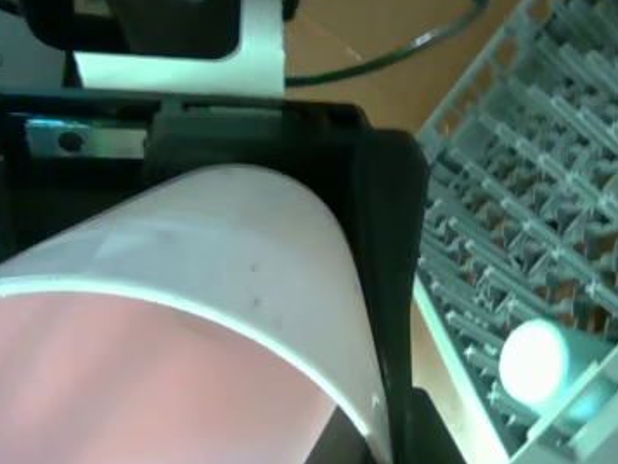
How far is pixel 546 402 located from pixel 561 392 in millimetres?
13

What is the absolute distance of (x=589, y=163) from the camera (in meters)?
0.544

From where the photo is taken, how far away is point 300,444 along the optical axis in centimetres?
12.1

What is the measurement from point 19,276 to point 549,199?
0.573m

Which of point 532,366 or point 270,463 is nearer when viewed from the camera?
point 270,463

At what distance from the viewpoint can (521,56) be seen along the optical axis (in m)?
0.686

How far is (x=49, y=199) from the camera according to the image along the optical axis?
0.521 feet

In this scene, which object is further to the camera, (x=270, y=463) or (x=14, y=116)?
(x=14, y=116)

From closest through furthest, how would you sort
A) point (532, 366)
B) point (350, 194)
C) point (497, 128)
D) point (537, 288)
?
point (350, 194)
point (532, 366)
point (537, 288)
point (497, 128)

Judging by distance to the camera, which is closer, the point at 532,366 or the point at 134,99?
the point at 134,99

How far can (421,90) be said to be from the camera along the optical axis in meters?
0.840

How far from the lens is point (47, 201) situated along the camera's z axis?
6.26 inches

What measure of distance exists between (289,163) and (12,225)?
0.067 m

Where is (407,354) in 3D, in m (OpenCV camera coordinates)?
(0.021, 0.025, 0.117)

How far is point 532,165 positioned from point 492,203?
6.5cm

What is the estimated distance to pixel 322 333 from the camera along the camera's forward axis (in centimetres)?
8.0

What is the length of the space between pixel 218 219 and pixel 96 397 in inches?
1.97

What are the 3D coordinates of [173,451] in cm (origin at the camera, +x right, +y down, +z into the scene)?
(-2.7, 4.4, 12.0)

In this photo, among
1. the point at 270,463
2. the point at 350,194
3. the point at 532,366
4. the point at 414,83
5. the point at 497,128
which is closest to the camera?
the point at 270,463

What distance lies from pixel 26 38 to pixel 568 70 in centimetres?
59.8

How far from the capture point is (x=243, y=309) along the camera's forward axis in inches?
2.89

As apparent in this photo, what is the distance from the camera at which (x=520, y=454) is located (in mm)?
345

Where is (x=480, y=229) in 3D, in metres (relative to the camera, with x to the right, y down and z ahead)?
(0.202, -0.003, 0.643)
